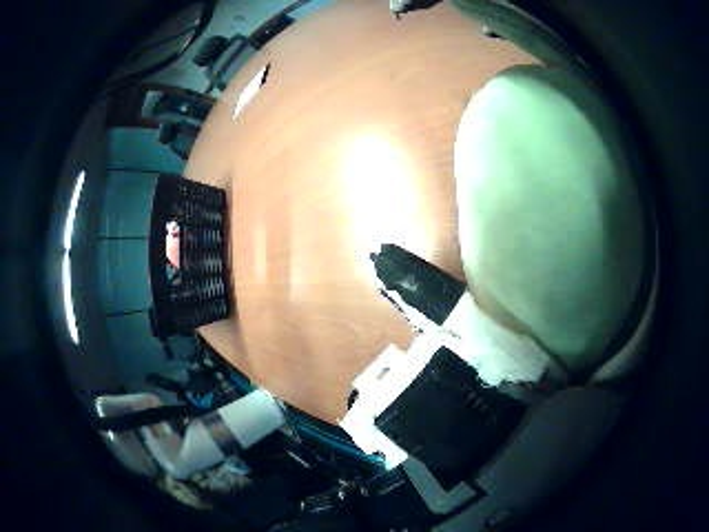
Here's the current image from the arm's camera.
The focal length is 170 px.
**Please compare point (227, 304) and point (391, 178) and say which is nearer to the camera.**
Point (391, 178).

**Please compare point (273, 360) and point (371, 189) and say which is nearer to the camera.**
Point (371, 189).

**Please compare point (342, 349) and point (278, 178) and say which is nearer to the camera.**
Point (342, 349).

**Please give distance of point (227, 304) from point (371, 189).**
32.0 centimeters.

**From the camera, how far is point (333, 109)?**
12.9 centimeters.

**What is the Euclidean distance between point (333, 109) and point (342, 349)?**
23.4 centimeters.

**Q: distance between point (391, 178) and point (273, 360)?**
26.1 centimeters.

